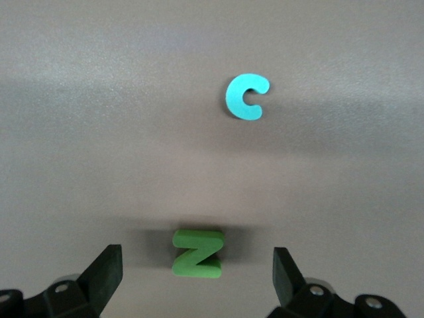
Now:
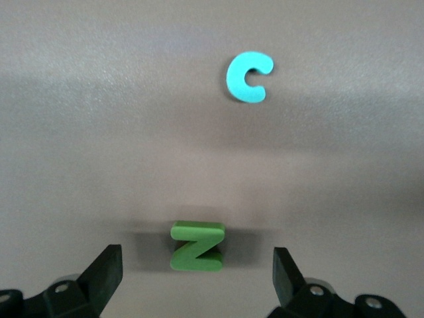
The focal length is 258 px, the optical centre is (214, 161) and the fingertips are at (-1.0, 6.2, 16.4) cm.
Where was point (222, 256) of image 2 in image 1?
[221, 262]
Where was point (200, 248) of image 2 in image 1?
[200, 255]
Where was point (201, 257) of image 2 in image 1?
[201, 264]
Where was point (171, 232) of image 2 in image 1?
[173, 240]
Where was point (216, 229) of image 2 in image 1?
[216, 238]
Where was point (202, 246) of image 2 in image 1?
[202, 253]
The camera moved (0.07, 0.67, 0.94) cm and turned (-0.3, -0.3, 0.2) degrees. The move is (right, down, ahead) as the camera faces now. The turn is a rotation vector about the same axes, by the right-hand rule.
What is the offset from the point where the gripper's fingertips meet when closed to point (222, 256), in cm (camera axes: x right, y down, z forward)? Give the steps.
In image 1: (221, 262)
Lens distortion: small
Without the rotation = (221, 262) rotated by (0.3, 0.3, -0.2) degrees = (223, 260)
Parallax in y = 260 − 256 = 4 px, too small to triangulate
Depth ≈ 16.2 cm
Right of the camera = (x − centre x) × depth ÷ focal length = (222 − 214) × 16.2 ÷ 258 = 0.5 cm
Down from the camera = (y − centre y) × depth ÷ focal length = (256 − 161) × 16.2 ÷ 258 = 6.0 cm
Offset = (right, down, depth) − fingertips = (0.5, 6.0, 16.2) − (-1.0, 6.2, 16.4) = (1.5, -0.2, -0.2) cm
Between the fingers? yes
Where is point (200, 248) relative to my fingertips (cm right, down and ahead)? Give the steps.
In image 1: (200, 255)
Lens distortion: small
Without the rotation = (200, 255) rotated by (0.3, 0.3, -0.2) degrees = (202, 253)
Parallax in y = 253 − 248 = 5 px, too small to triangulate
Depth ≈ 15.2 cm
Right of the camera = (x − centre x) × depth ÷ focal length = (200 − 214) × 15.2 ÷ 258 = -0.8 cm
Down from the camera = (y − centre y) × depth ÷ focal length = (248 − 161) × 15.2 ÷ 258 = 5.1 cm
Offset = (right, down, depth) − fingertips = (-0.8, 5.1, 15.2) − (-1.0, 6.2, 16.4) = (0.2, -1.1, -1.2) cm
Between the fingers? maybe
